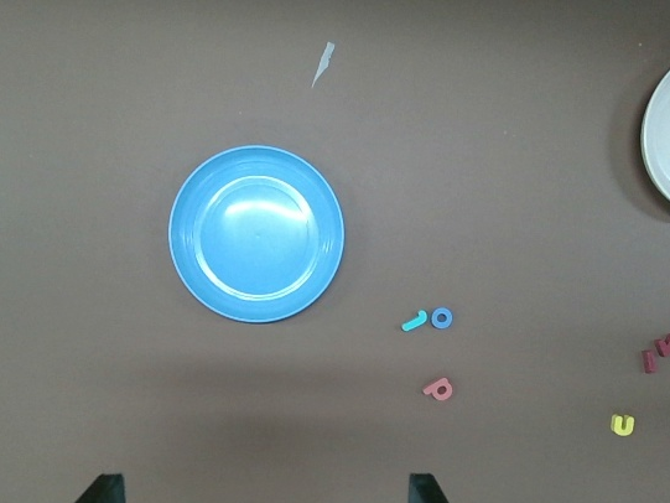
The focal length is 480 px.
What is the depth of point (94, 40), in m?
0.542
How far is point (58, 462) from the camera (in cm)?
58.6
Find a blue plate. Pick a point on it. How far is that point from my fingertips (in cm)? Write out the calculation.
Where the fingertips would meet: pixel (268, 484), depth ≈ 16.4 cm
Blue plate: pixel (258, 223), depth ≈ 55.6 cm
Forward = object depth - fingertip depth = 55.6 - 16.4 = 39.2 cm
Right of the fingertips ≈ -3.6 cm
Down from the fingertips ≈ -15.4 cm
Distance = sqrt(forward^2 + right^2 + down^2) = sqrt(39.2^2 + (-3.6)^2 + (-15.4)^2) = 42.3 cm
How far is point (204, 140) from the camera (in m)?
0.552
